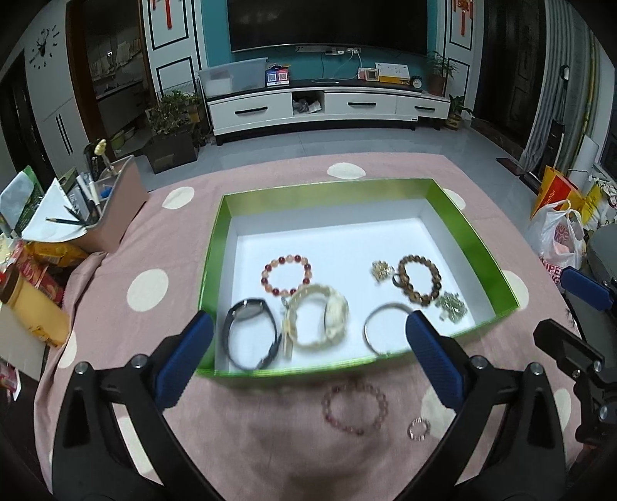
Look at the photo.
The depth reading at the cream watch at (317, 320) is 236 millimetres.
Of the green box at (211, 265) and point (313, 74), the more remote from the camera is point (313, 74).
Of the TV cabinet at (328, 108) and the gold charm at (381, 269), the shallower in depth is the gold charm.
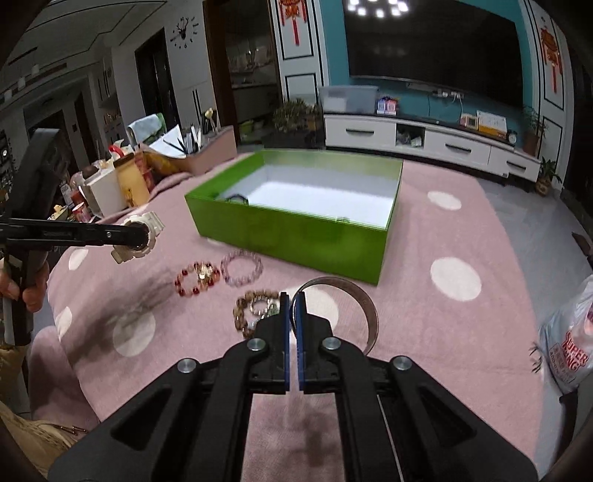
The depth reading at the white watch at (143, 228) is 192 millimetres.
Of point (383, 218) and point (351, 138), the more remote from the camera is point (351, 138).
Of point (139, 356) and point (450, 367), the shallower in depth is point (450, 367).
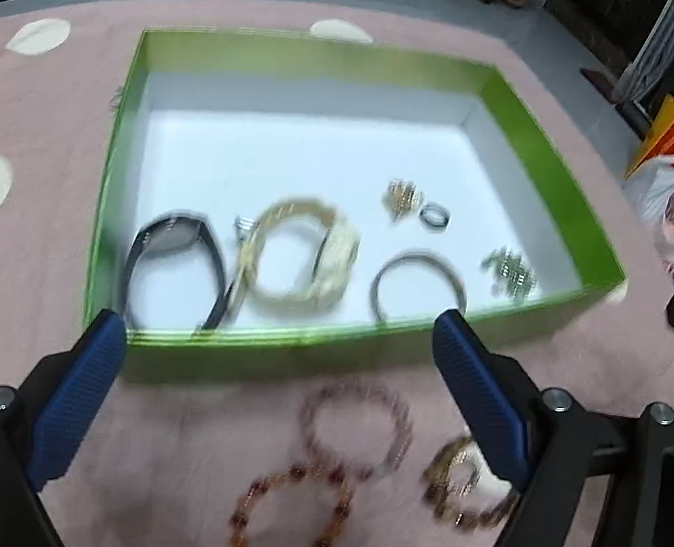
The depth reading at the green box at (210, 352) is 145 millimetres.
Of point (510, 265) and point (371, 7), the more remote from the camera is point (371, 7).
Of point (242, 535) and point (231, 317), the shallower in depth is point (242, 535).
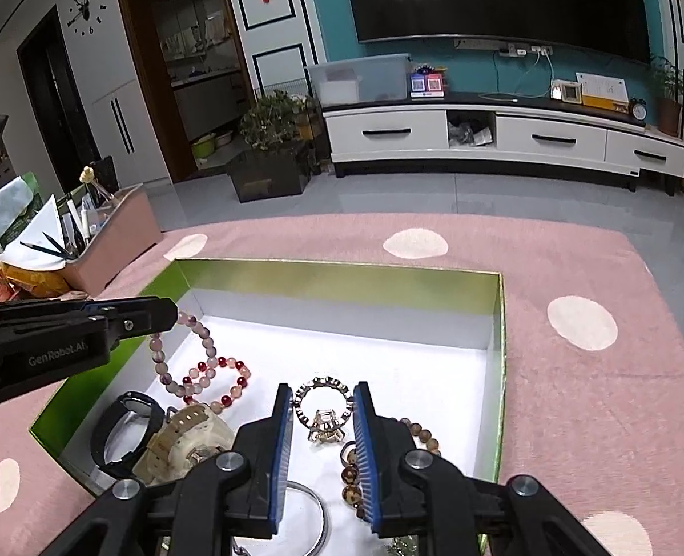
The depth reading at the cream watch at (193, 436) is 183 millimetres.
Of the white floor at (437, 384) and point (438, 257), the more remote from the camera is point (438, 257).
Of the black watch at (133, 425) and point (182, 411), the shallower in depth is point (182, 411).
